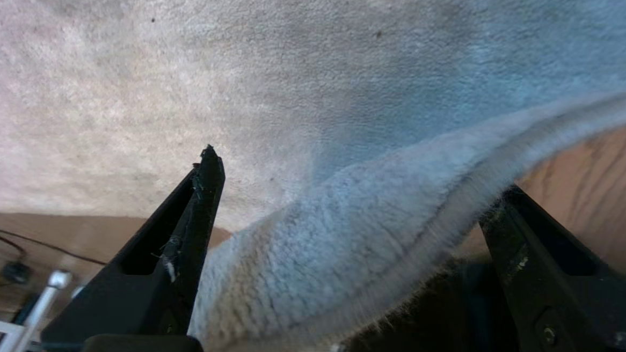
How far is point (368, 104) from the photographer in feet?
0.97

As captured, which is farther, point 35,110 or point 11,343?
point 11,343

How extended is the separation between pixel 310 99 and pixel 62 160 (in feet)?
1.18

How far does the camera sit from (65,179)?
0.50 m

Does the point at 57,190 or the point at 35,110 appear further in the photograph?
the point at 57,190

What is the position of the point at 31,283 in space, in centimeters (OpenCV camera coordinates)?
(-92.7, 35.3, 114.0)

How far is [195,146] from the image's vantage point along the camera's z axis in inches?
15.01

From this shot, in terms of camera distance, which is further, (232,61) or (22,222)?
(22,222)

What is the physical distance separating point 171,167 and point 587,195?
46.2cm

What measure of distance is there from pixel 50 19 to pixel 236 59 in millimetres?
146

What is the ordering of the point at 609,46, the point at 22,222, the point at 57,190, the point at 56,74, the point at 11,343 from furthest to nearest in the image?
the point at 11,343 > the point at 22,222 > the point at 57,190 > the point at 56,74 > the point at 609,46

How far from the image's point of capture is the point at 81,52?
0.30 meters

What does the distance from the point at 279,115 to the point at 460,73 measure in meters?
0.15

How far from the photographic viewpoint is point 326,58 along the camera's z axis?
0.876 feet

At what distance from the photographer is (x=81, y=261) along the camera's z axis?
0.87 meters

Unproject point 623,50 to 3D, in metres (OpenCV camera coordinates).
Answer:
(0.202, -0.082, 0.226)

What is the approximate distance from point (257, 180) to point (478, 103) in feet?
0.81

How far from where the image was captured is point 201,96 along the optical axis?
12.52 inches

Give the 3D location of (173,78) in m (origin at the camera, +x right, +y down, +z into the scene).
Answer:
(-0.120, -0.084, 0.305)

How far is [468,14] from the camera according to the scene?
0.738 ft

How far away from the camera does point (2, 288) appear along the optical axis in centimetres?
122.2

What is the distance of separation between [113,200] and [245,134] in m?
0.30

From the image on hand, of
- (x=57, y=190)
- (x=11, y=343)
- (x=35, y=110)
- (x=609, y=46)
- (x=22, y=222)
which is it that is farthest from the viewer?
(x=11, y=343)
